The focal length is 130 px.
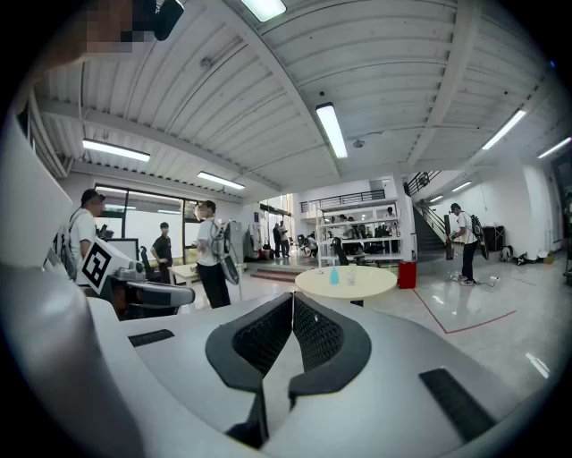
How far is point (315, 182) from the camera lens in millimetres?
3810

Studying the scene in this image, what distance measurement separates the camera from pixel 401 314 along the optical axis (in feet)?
4.58

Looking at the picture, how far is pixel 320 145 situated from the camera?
2054 millimetres

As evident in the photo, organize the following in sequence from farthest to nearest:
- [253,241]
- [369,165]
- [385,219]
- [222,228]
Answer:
[253,241] → [369,165] → [385,219] → [222,228]

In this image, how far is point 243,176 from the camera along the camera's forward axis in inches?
122.64

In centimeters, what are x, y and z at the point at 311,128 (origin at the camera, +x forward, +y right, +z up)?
(167.4, 28.6, 142.5)

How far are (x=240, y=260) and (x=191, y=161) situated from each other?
341.6 centimetres

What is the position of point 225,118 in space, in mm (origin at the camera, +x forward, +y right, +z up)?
(1491, -932, 1544)

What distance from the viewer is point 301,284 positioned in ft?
3.80

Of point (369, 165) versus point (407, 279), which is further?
point (369, 165)

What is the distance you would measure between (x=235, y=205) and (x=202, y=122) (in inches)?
148.31

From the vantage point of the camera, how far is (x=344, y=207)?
313.6cm

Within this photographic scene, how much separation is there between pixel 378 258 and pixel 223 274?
289.9cm

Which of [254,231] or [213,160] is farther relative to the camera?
[254,231]

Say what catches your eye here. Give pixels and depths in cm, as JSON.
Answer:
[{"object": "table", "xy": [366, 284], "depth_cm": 97.4}, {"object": "cup", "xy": [350, 278], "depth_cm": 104.9}]

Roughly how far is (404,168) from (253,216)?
5637 mm

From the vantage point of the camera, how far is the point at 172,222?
3.23 metres

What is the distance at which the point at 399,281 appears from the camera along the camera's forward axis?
2.15m
